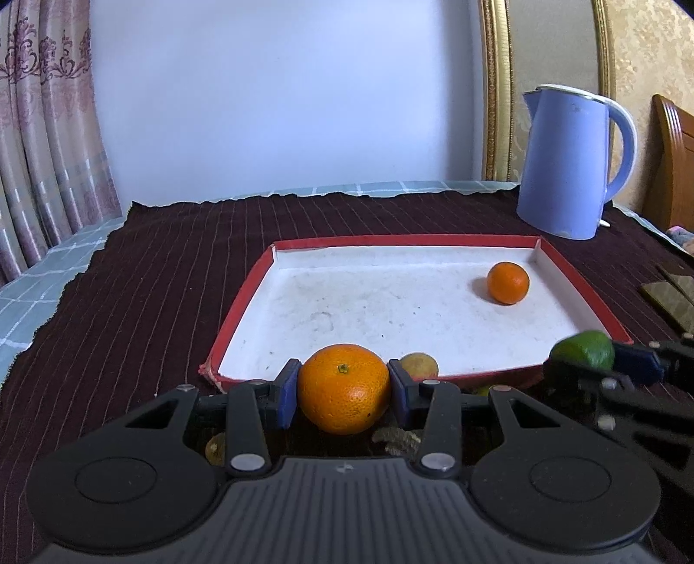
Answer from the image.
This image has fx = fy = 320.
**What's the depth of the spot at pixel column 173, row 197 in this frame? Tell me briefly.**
Around 92 cm.

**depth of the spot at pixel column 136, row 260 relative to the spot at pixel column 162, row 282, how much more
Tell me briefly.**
Looks like 6 cm.

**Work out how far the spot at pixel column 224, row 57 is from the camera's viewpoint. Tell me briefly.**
Roughly 68 cm from the viewpoint.

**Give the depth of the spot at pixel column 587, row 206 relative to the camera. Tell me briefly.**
That's 38 cm.

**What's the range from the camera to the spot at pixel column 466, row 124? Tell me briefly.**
75 cm from the camera.

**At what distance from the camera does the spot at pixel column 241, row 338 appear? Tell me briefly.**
The camera is 25 cm from the spot at pixel column 241, row 338.

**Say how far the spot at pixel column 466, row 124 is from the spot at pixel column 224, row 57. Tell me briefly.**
roughly 69 cm

